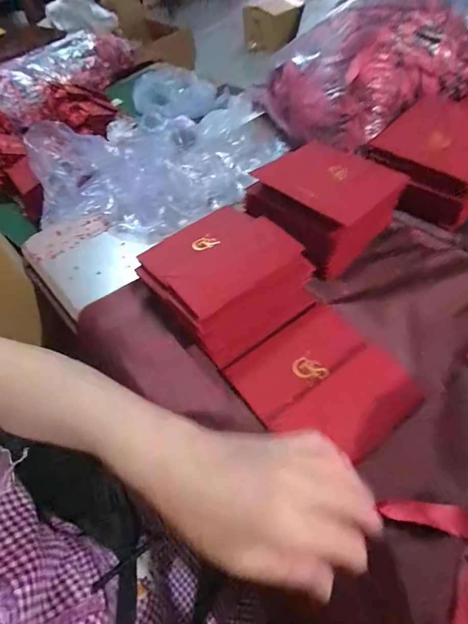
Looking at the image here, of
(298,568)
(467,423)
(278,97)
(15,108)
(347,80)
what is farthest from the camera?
(15,108)

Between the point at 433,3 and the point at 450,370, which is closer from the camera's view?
the point at 450,370

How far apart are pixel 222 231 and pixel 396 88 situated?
33.8cm

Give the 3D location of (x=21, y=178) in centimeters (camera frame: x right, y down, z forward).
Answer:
(-58.7, -36.9, 95.1)

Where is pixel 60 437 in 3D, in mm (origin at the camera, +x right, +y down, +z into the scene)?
(-139, 100, 276)

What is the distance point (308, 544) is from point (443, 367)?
0.24m

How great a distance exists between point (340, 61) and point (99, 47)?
3.811 ft

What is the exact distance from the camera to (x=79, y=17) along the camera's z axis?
5.251 ft

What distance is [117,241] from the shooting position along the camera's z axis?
479 millimetres

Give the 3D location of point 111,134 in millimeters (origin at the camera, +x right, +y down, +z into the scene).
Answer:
(-339, -493, 954)

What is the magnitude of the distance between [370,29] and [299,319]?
429 mm

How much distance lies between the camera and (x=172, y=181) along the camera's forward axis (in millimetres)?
524

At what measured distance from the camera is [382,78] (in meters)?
0.48

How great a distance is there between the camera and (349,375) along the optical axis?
1.104ft

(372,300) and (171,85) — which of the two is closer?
(372,300)

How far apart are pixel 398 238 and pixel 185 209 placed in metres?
0.29

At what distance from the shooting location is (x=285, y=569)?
197 millimetres

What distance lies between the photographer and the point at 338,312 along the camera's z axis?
380 millimetres

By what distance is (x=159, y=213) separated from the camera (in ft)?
1.60

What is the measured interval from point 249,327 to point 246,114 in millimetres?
493

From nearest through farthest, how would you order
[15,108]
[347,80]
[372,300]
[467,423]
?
[467,423]
[372,300]
[347,80]
[15,108]

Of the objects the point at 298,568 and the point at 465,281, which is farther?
the point at 465,281

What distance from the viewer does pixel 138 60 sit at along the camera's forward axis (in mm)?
1427
